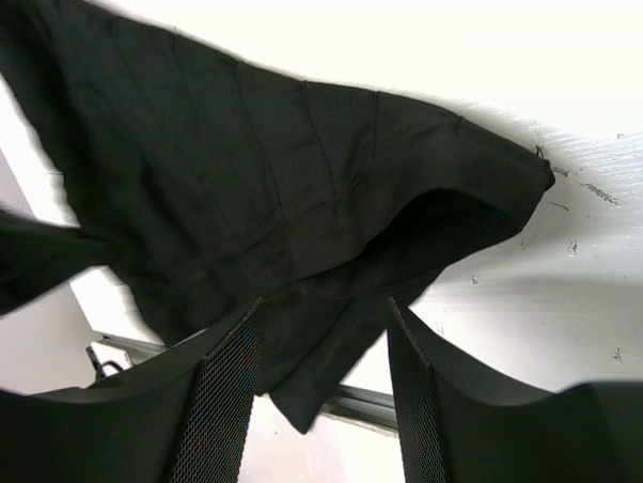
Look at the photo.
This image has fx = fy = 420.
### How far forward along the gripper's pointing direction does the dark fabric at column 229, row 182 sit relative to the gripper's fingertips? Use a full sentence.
Ignoring sideways offset, the dark fabric at column 229, row 182 is ahead of the fingertips along the gripper's axis by 6.1 inches.

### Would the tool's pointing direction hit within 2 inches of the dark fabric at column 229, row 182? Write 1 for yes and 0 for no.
0

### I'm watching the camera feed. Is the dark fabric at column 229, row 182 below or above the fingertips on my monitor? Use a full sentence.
In the picture, the dark fabric at column 229, row 182 is above the fingertips.

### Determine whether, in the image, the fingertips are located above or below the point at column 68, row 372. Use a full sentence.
The fingertips appear above the point at column 68, row 372 in the image.

